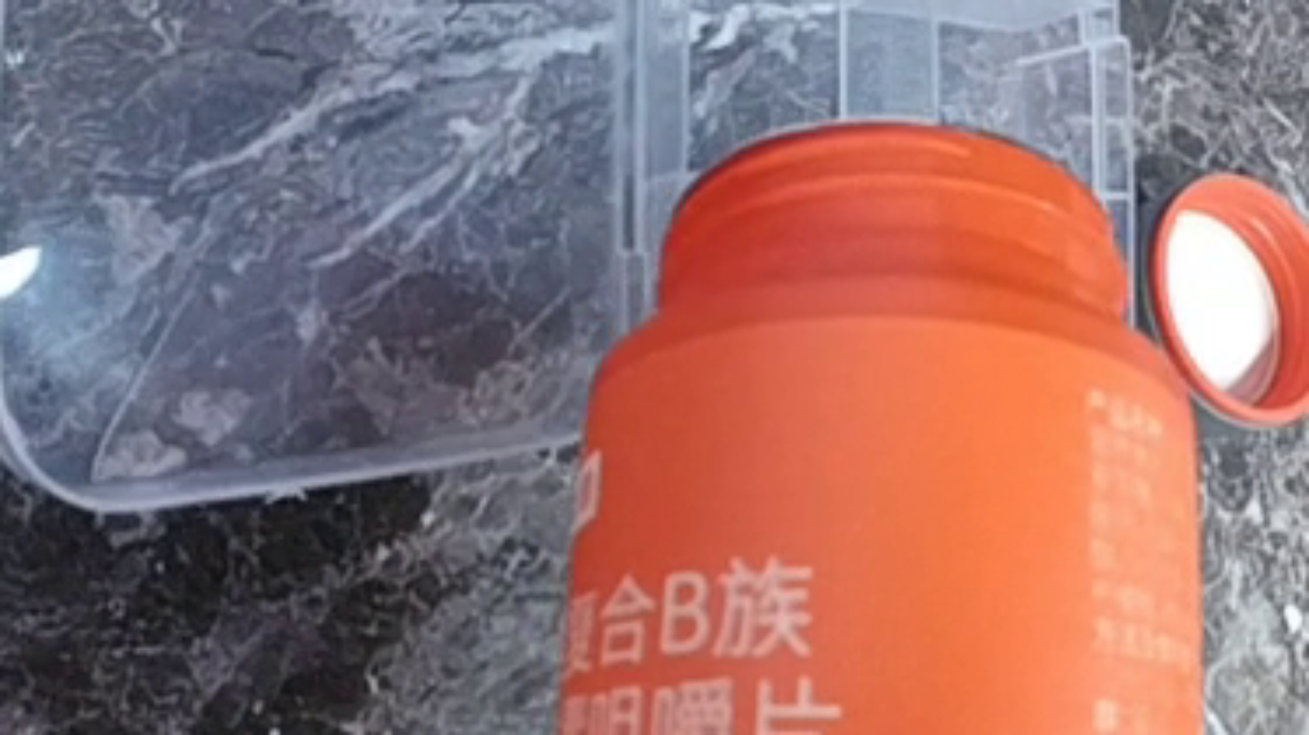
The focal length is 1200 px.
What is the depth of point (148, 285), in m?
0.156
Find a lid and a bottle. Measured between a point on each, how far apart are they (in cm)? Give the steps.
Lid: at (309, 50), depth ≈ 17.3 cm
Bottle: at (876, 715), depth ≈ 7.0 cm
Offset across the image ≈ 11.1 cm
Depth offset = 17.3 − 7.0 = 10.3 cm
Distance = √(offset across the image² + depth offset²) = √(11.1² + 10.3²) = 15.1 cm
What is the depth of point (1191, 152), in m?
0.250
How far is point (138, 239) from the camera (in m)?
0.156
